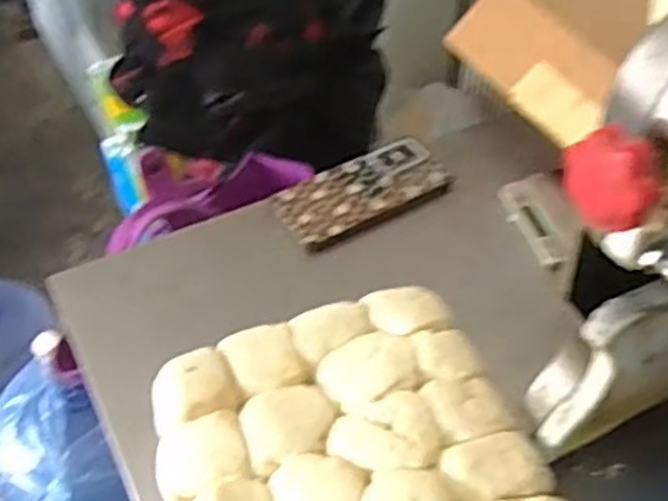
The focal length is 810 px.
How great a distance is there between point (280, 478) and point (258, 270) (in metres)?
0.26

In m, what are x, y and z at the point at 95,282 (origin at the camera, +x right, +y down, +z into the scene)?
(-0.212, 0.029, 0.715)

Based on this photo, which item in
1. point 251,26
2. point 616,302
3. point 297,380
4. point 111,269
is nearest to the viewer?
point 616,302

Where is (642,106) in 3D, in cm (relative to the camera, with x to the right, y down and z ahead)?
(13.3, -6.1, 35.7)

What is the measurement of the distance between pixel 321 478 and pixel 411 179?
348 mm

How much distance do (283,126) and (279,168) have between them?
0.05m

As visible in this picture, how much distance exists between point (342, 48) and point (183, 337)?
1.632ft

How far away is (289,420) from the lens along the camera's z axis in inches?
22.65

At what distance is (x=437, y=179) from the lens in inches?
31.18

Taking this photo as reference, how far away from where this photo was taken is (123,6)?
3.499 feet

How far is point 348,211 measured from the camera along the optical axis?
76.5 centimetres

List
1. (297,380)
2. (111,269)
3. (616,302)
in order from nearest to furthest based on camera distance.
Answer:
(616,302), (297,380), (111,269)

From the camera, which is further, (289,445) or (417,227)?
(417,227)

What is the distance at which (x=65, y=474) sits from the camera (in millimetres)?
1022

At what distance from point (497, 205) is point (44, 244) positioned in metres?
1.49

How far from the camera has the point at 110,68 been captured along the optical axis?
1.14 meters

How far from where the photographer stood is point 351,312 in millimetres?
638

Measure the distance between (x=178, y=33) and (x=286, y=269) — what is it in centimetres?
41.8

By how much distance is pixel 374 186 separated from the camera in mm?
785

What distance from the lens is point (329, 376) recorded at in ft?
1.95

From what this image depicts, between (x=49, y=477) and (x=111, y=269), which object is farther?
(x=49, y=477)

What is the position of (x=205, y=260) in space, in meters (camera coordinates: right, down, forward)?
(-0.120, 0.011, 0.751)
